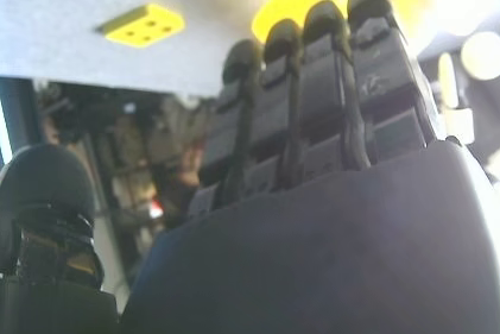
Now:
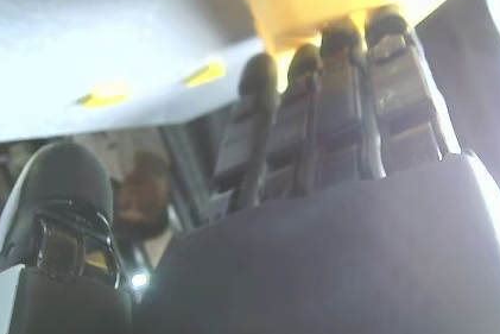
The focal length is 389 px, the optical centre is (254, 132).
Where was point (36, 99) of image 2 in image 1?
[199, 51]
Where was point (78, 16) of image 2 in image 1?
out of view
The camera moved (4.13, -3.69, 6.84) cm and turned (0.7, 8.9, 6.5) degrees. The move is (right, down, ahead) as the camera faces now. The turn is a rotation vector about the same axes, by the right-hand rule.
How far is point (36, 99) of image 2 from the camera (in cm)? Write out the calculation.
In image 1: (199, 51)
Lens distortion: small
With the camera's turn undone = (199, 51) rotated by (-0.7, -8.9, -6.5) degrees = (127, 64)
Shift in x = 127 - 36 = 91 px
Pixels from centre = 127 - 254 = -127 px
Depth = (focal length × move right - pixels from centre × move ahead) / shift = (389 × 4.13 - (-127) × 6.84) / 91 = (1606.57 - (-868.68)) / 91 = 2475.25 / 91 = 27.2 cm
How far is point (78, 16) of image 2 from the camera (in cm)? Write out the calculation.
In image 1: out of view, so can't triangulate
Estimated depth ≈ 19.2 cm
